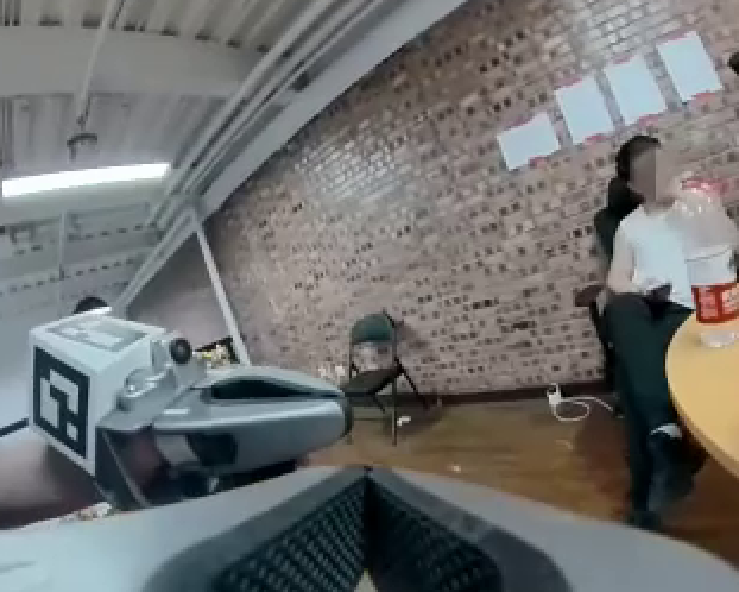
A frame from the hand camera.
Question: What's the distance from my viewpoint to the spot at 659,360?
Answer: 0.83 m

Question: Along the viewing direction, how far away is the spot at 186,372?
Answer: 0.22 m

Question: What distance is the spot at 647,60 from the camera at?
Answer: 1.23 m

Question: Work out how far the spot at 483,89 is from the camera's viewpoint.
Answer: 1.76 m

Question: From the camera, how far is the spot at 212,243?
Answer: 3.93 m

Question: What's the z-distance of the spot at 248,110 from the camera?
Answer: 2.46 m

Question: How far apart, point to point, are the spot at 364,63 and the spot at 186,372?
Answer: 2.51 m

